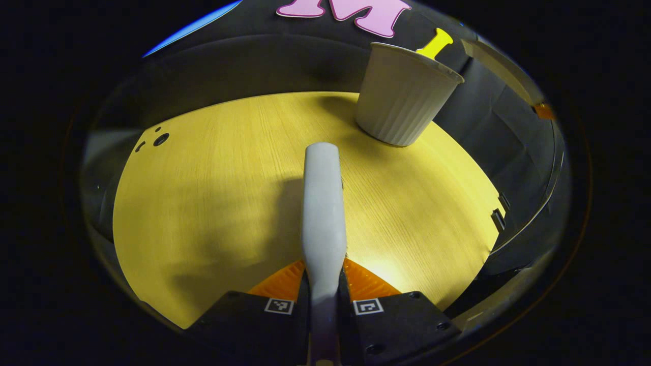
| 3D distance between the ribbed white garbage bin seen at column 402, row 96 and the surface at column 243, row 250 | 11.5 inches |
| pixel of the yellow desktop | column 214, row 203 |
